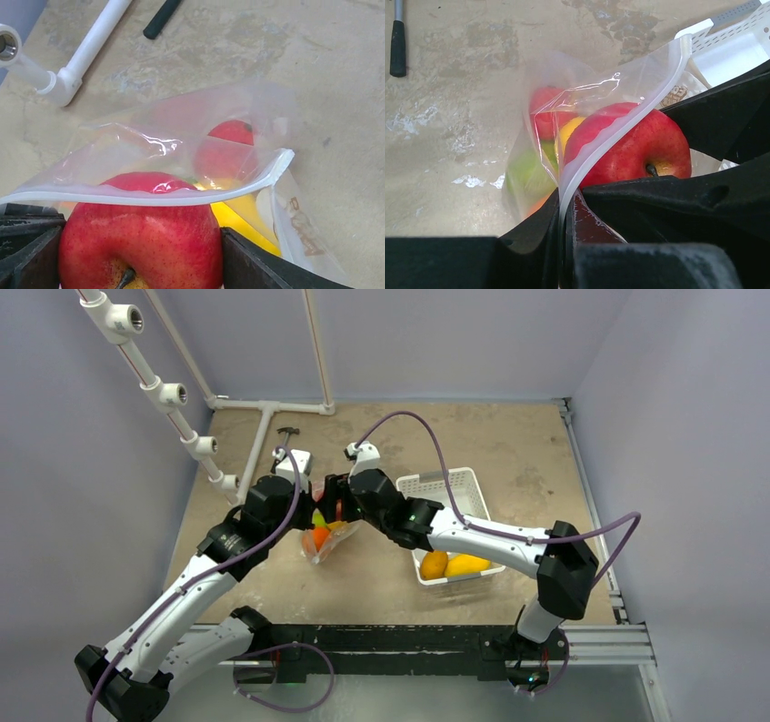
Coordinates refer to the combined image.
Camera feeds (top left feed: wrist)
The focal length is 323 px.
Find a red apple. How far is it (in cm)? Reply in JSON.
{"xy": [141, 256], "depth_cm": 11.6}
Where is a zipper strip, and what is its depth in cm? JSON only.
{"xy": [159, 199], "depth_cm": 11.2}
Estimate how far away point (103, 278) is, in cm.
12.2
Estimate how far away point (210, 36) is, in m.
0.391
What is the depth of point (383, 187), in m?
0.284
